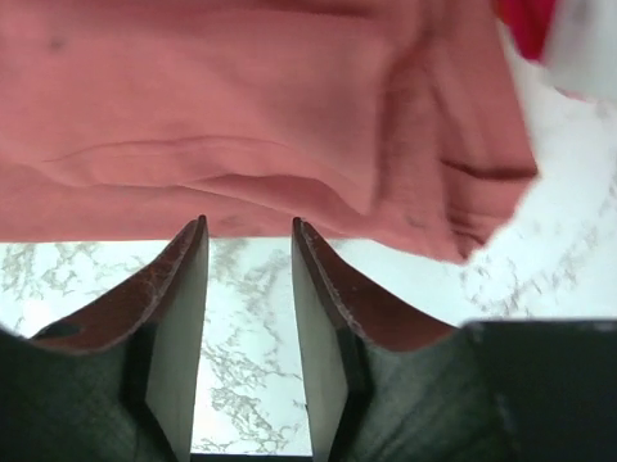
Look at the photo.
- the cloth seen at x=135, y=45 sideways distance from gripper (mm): left: 39
